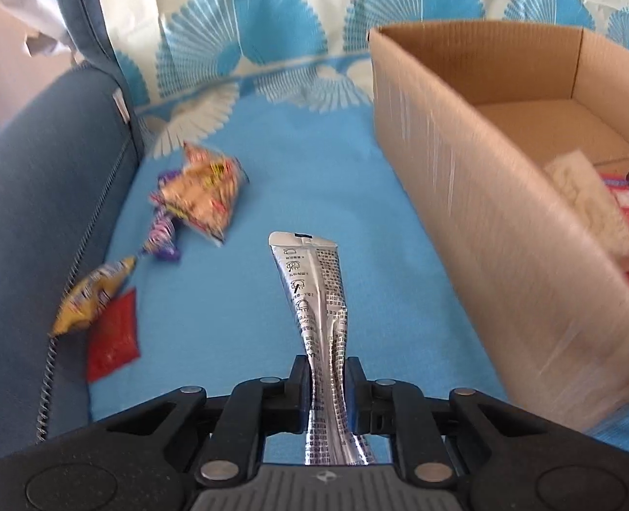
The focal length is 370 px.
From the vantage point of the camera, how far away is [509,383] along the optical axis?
7.11 inches

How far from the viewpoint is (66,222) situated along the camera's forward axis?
286 mm

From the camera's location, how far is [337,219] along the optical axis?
1.011 ft

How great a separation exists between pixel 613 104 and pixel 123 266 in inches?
21.61

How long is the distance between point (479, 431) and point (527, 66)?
1.342ft

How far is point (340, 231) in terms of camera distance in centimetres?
29.7

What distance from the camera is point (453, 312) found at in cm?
23.0

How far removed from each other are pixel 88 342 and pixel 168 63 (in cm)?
41.2

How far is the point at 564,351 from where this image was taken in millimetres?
119

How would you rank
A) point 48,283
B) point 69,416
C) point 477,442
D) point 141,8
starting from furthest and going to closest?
point 141,8, point 48,283, point 69,416, point 477,442

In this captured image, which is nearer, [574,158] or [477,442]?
[477,442]

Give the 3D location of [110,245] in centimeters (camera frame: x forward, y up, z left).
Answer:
(35.1, 1.4, 22.2)

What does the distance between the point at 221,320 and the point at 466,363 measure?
6.79 inches

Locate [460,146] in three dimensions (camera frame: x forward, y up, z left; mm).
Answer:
(174, 58, -76)

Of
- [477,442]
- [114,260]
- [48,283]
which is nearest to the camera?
[477,442]

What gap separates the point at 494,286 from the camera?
17.6 centimetres

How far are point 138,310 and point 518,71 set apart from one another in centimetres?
45.4

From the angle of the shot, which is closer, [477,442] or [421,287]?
[477,442]

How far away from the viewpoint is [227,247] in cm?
30.8

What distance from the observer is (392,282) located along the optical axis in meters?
0.256

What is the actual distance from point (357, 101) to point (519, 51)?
0.707 feet

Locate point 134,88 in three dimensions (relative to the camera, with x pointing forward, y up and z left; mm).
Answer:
(476, 265, 282)

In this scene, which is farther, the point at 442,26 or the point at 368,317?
the point at 442,26
